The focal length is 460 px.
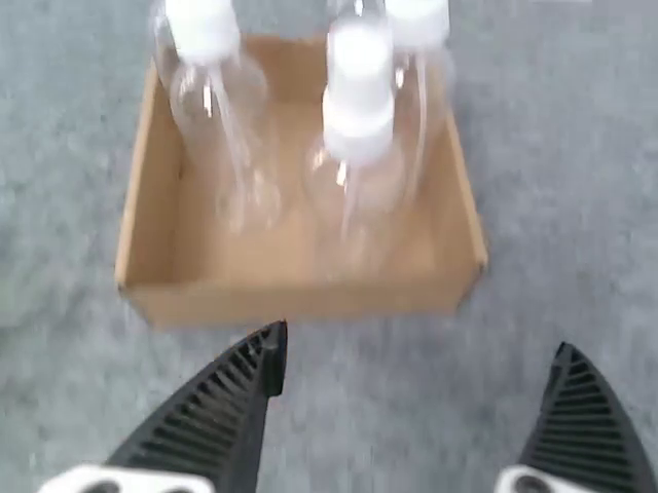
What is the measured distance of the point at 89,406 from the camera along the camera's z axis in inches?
8.51

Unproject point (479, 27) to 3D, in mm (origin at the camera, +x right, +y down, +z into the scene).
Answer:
(101, -158, 333)

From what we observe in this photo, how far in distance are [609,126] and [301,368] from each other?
0.783 ft

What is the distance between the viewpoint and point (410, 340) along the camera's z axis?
0.23m

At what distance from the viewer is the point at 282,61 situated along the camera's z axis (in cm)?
26.4

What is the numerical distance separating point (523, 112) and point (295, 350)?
0.21 meters

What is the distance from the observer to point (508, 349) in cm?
22.5

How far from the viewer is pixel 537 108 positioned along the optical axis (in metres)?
0.30

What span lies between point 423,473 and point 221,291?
0.385ft

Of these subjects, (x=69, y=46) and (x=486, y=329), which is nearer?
(x=486, y=329)

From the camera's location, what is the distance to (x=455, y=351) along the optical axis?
22.5cm

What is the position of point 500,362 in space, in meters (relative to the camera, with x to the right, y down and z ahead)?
(0.077, 0.055, 0.222)

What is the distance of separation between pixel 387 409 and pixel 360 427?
15mm

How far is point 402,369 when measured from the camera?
0.726 ft

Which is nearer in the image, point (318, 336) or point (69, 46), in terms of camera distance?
point (318, 336)

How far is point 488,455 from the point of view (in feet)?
0.67

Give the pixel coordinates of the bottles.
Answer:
(354, 185)
